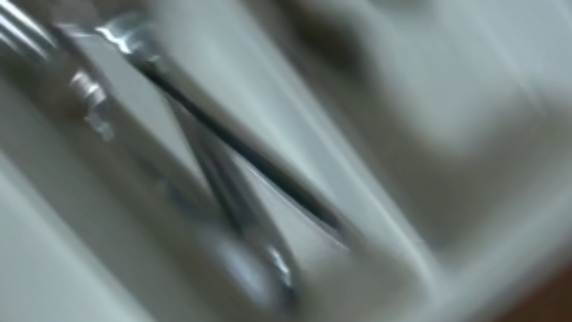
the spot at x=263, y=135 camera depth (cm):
28.7
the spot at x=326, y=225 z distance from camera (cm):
29.4
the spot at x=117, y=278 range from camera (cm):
25.3
